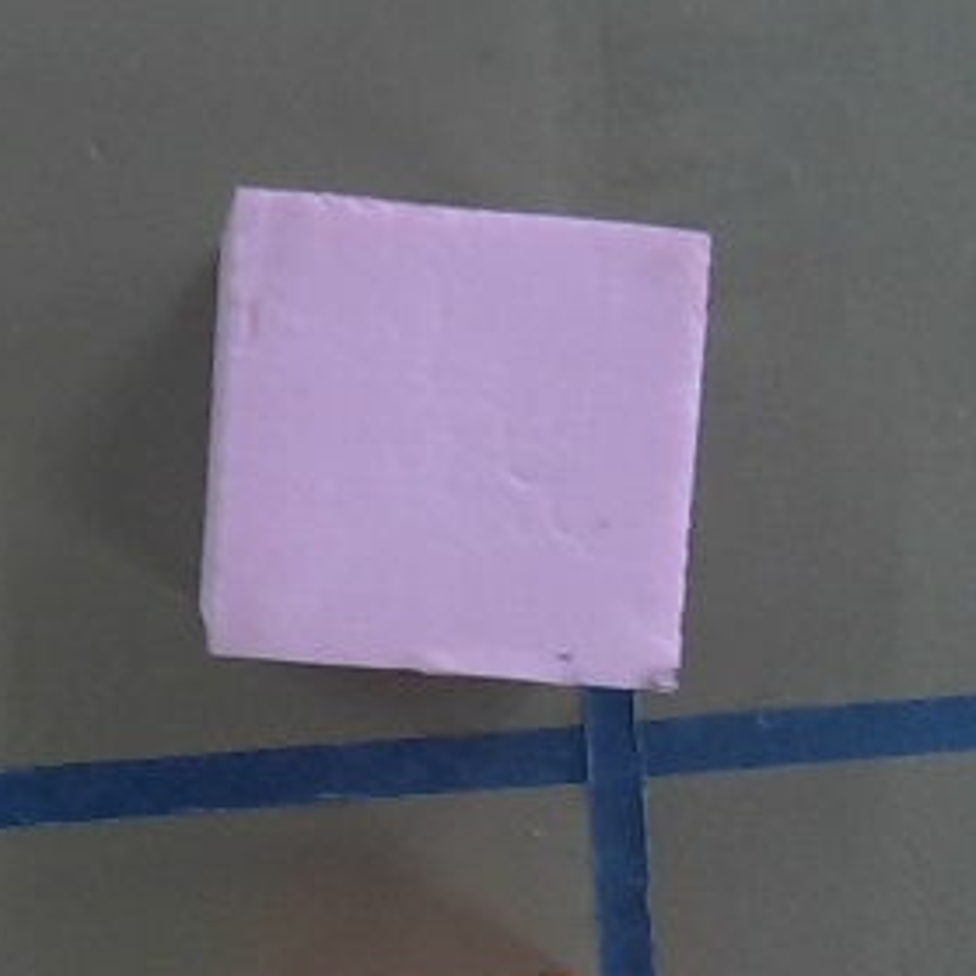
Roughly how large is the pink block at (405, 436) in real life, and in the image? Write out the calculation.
Physical size ≈ 6.4 cm
Edge pixels: (213, 422), (691, 458)
Size in the image = √((691 − 213)² + (458 − 422)²) = 479 px
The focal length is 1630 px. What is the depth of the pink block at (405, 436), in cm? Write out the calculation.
Depth = focal length × physical size / size in the image = 1630 × 6.4 / 479 = 21.8 cm
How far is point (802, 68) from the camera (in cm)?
27.6
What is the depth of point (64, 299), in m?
0.267
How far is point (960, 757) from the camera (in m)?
0.284
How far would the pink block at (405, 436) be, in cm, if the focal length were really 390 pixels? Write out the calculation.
Depth = focal length × physical size / size in the image = 390 × 6.4 / 479 = 5.2 cm
